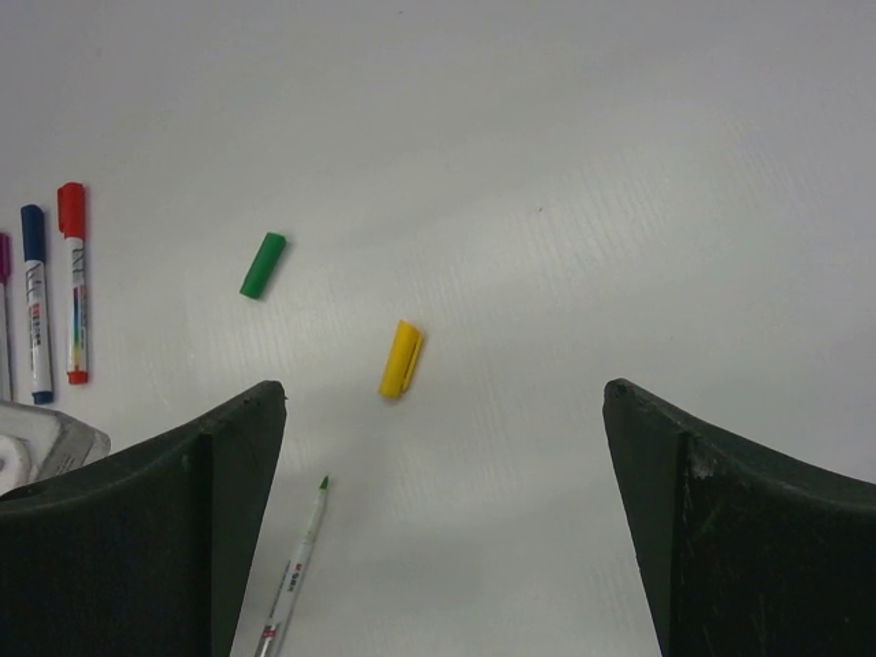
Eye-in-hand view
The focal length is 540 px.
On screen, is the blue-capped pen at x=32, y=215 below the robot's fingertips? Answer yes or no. No.
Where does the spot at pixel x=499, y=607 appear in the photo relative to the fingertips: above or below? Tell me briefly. In the photo, the spot at pixel x=499, y=607 is below the fingertips.
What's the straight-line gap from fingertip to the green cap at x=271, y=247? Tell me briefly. Looks like 8.3 inches.
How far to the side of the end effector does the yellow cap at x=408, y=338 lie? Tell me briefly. Roughly 0.8 inches to the left.
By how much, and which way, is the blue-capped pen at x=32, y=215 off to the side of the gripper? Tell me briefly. 11.3 inches to the left, approximately.
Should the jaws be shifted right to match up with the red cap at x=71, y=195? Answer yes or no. No.
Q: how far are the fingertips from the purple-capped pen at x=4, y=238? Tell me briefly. Roughly 15.7 inches.
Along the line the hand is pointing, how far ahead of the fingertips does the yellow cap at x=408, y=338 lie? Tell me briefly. I'd say 3.9 inches.
